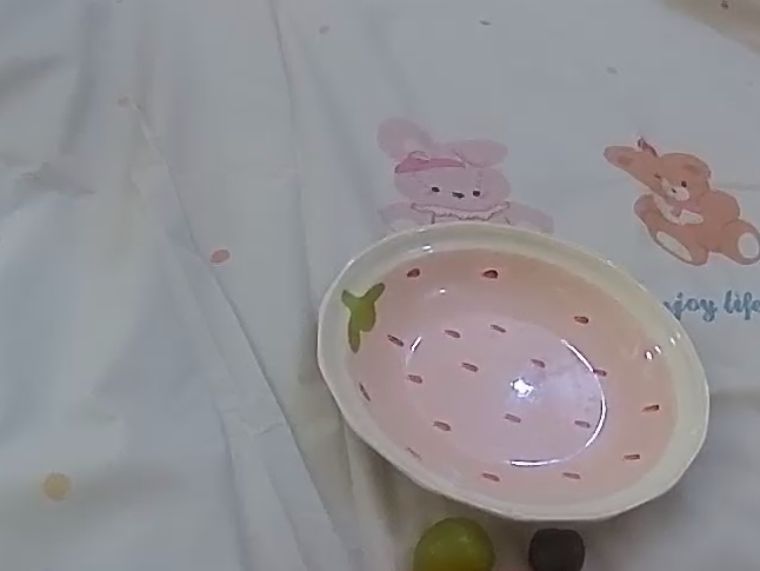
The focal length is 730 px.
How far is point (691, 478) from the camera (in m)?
0.327
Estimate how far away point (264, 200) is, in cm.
42.2
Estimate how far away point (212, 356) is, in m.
0.333
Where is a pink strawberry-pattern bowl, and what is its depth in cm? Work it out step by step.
Location: (515, 384)
Edges: (320, 315), (704, 433)
Apparent size = √((704 - 320)² + (433 - 315)²) = 402 px
Physical size ≈ 19.7 cm
Distance from the camera = focal length × physical size / apparent size = 730 × 19.7 / 402 = 35.8 cm
